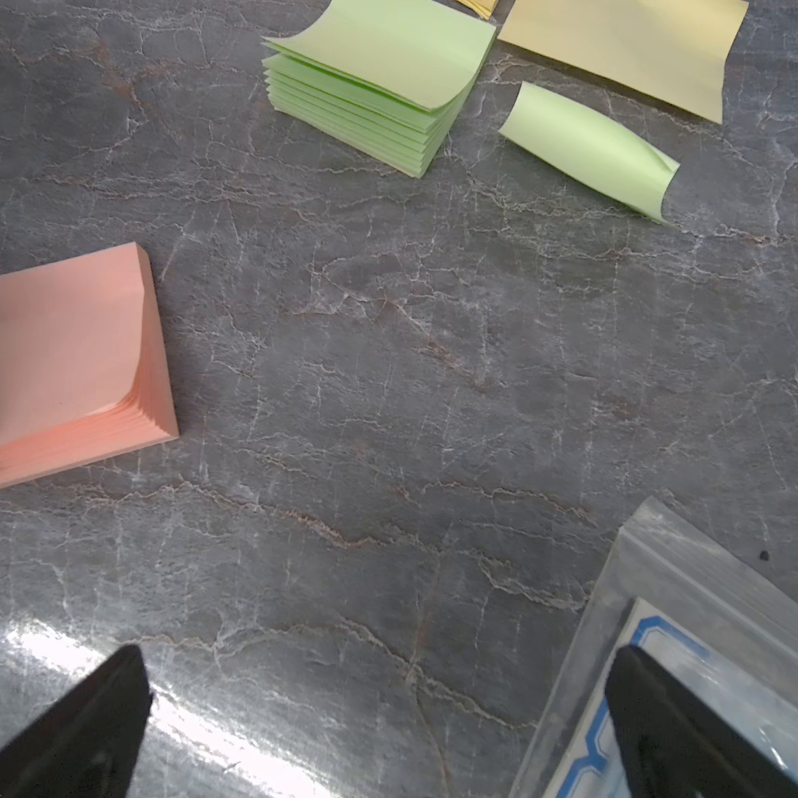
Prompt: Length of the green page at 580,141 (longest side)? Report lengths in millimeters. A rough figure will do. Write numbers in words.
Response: Seventy-six millimetres

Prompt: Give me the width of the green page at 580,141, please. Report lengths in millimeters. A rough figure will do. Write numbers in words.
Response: Twenty-nine millimetres

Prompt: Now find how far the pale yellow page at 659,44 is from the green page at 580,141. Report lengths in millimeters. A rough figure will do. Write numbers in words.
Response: Seventy-one millimetres

